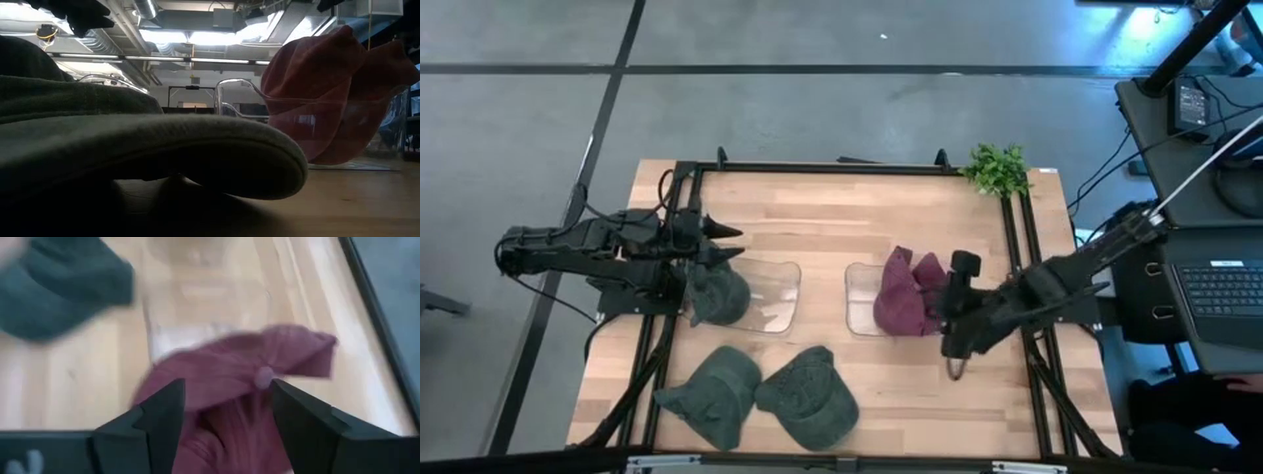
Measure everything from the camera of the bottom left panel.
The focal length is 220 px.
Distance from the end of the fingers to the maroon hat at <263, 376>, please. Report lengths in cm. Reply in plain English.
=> I'd put it at 5.7 cm.
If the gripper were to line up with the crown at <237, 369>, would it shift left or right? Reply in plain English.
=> Right, that's it.
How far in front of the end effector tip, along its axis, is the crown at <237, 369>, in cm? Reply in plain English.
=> Looks like 5.6 cm.
